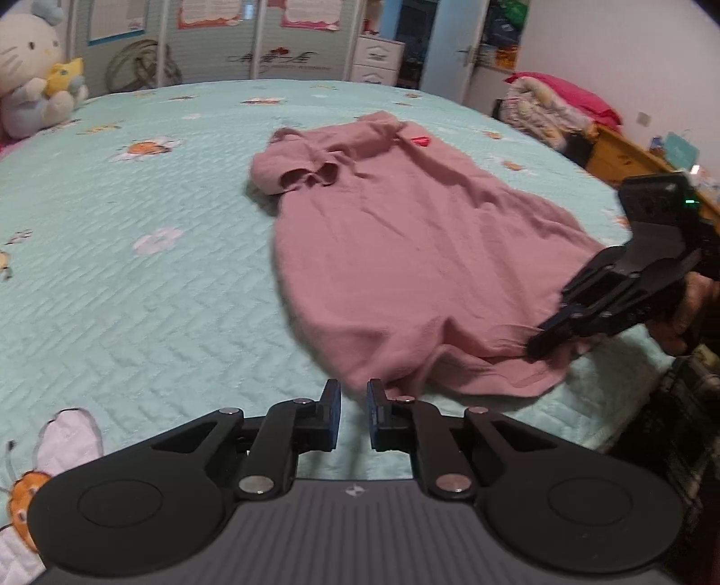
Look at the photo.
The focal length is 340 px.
Distance of point (321, 413) from the lens? Give it in mm.
Answer:
109 millimetres
How far away from the viewer does point (628, 266) sit? Give it in mm.
Answer:
201 millimetres
Tell me how far into the scene point (476, 243) sits, measured from the camera. Give it in mm.
Answer:
347 millimetres
Not the pixel distance, the real one: how far is point (321, 413) from point (296, 331)? Give it in mm.
Answer:
124 millimetres
Camera-to-point (326, 218) range? Give it in mm.
Answer:
338 millimetres
